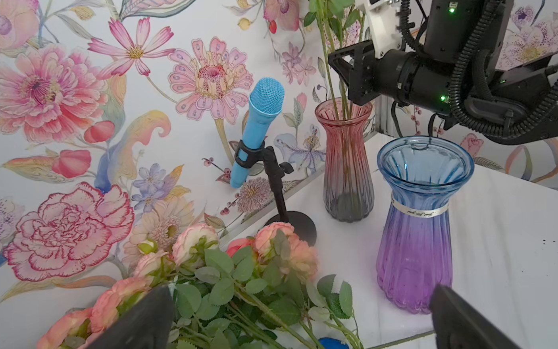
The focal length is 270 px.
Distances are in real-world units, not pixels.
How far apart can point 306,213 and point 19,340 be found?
0.481 meters

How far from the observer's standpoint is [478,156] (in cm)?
63.6

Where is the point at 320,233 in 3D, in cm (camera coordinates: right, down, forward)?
(8.4, 10.6, 52.7)

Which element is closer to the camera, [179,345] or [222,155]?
[179,345]

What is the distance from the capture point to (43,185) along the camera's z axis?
15.52 inches

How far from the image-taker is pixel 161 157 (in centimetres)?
46.8

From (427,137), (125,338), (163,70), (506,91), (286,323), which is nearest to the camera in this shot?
(125,338)

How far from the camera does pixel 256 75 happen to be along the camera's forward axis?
516 millimetres

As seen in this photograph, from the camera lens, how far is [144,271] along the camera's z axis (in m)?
0.437

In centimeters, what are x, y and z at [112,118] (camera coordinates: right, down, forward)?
(-24.0, -7.8, 40.9)

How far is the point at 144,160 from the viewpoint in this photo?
1.489 feet

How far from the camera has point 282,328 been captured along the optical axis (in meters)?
0.350

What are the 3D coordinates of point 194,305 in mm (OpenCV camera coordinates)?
(-111, 162, 385)

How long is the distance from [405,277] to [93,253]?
18.60 inches

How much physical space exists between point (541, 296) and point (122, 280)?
1.930 ft

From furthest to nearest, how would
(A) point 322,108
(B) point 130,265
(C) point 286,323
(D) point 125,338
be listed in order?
1. (B) point 130,265
2. (A) point 322,108
3. (C) point 286,323
4. (D) point 125,338

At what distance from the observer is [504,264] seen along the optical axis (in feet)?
1.316

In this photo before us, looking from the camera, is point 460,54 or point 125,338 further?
point 460,54

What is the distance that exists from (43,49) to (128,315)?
39.6 centimetres

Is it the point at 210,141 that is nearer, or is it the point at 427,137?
the point at 427,137

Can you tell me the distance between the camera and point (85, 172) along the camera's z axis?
0.415m

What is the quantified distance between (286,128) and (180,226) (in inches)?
11.31

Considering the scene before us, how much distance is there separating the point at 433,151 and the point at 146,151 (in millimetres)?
426
